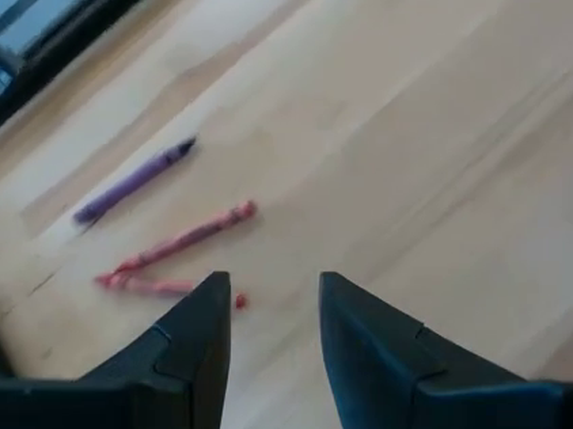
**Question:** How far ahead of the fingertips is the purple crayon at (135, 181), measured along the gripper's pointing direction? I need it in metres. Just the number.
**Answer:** 0.171

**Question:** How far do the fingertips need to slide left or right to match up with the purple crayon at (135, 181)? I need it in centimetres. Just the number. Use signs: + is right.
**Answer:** -7.6

